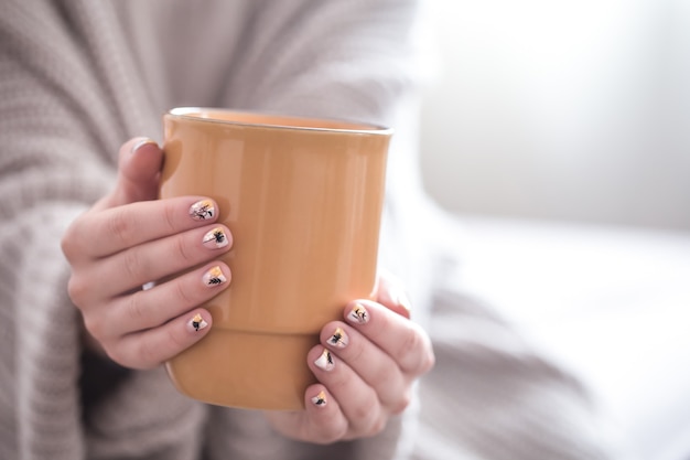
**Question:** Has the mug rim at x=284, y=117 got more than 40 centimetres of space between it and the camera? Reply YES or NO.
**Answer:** YES

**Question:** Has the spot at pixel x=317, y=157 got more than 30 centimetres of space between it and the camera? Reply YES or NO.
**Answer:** YES

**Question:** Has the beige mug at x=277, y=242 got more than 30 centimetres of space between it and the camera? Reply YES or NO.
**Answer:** YES

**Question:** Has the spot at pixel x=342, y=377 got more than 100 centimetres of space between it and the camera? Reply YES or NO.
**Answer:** NO

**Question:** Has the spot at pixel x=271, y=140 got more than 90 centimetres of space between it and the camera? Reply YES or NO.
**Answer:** NO

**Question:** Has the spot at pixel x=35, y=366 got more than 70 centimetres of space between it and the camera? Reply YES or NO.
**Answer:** NO

